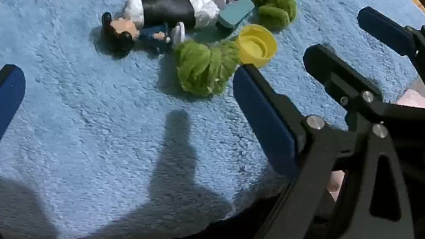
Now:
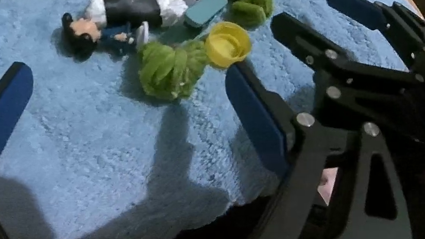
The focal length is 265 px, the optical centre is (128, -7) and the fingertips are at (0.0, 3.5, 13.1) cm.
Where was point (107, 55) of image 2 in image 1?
[144, 53]
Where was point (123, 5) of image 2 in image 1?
[160, 7]
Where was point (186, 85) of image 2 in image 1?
[220, 81]
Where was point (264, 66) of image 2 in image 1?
[288, 67]
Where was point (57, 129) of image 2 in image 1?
[97, 123]
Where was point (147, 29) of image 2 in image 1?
[183, 29]
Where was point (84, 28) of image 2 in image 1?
[124, 27]
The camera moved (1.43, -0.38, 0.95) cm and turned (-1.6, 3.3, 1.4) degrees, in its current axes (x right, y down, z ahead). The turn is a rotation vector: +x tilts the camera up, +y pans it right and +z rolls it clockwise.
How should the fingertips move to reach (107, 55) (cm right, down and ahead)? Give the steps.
Match in image 1: (144, 53)
Lens distortion: small
Without the rotation = (144, 53) rotated by (1.6, -3.3, -1.4) degrees = (130, 45)
Disparity in x = 130 - 107 = 23 px
Pixels from centre = 130 - 128 = 2 px
Depth = (focal length · move right - pixels from centre · move ahead) / disparity = (265 · 1.43 - 2 · 0.95) / 23 = (378.95 - 1.9) / 23 = 377.05 / 23 = 16.4 cm
Right of the camera = (x - centre x) · depth / focal length = (107 - 128) · 16.4 / 265 = -1.3 cm
Down from the camera = (y - centre y) · depth / focal length = (55 - (-7)) · 16.4 / 265 = 3.8 cm
Offset = (right, down, depth) - fingertips = (-1.3, 3.8, 16.4) - (0.0, 3.5, 13.1) = (-1.3, 0.3, 3.3) cm
Between the fingers? no
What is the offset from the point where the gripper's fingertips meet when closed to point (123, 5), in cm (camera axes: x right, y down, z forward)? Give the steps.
Match in image 1: (160, 7)
Lens distortion: small
Without the rotation = (160, 7) rotated by (1.6, -3.3, -1.4) degrees = (145, -1)
Disparity in x = 145 - 123 = 22 px
Pixels from centre = 145 - 128 = 17 px
Depth = (focal length · move right - pixels from centre · move ahead) / disparity = (265 · 1.43 - 17 · 0.95) / 22 = (378.95 - 16.15) / 22 = 362.8 / 22 = 16.5 cm
Right of the camera = (x - centre x) · depth / focal length = (123 - 128) · 16.5 / 265 = -0.3 cm
Down from the camera = (y - centre y) · depth / focal length = (5 - (-7)) · 16.5 / 265 = 0.7 cm
Offset = (right, down, depth) - fingertips = (-0.3, 0.7, 16.5) - (0.0, 3.5, 13.1) = (-0.3, -2.8, 3.4) cm
Between the fingers? no
